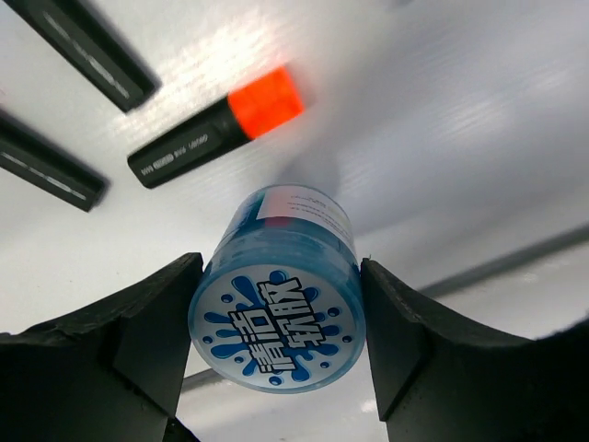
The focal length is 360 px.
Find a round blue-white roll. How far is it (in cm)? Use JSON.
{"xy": [277, 324], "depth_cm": 12.5}
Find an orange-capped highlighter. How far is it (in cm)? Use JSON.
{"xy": [256, 108], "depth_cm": 18.5}
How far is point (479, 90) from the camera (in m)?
0.190
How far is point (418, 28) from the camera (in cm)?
17.8
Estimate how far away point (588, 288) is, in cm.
24.1
